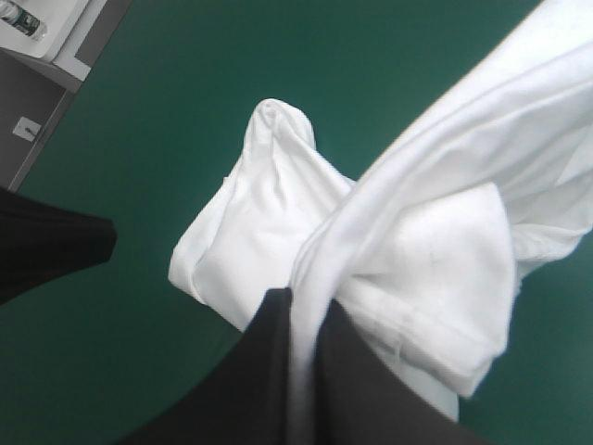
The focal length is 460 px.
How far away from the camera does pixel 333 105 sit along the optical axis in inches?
16.95

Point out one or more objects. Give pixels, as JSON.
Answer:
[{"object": "cloth", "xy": [426, 241]}]

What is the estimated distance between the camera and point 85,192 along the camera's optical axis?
57.0cm

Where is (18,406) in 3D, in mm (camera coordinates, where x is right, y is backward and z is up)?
(-294, -489, -218)

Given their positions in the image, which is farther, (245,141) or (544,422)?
(245,141)

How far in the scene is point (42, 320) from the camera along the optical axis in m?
0.52

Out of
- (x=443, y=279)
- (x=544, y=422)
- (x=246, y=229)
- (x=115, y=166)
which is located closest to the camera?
(x=443, y=279)

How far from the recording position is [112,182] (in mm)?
551

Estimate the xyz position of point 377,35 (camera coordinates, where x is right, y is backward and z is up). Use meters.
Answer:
(0.077, -0.434, 0.156)

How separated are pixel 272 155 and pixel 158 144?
0.20 metres

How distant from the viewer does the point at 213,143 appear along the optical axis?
1.615ft

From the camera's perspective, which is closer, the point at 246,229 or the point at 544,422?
the point at 544,422

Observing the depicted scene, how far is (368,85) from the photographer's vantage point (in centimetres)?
41.8

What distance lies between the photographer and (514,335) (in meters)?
0.28

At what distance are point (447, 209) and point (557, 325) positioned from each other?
0.619 ft

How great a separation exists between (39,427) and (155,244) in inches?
8.42

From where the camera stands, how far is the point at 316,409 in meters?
0.09

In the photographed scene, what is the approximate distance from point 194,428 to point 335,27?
455 millimetres
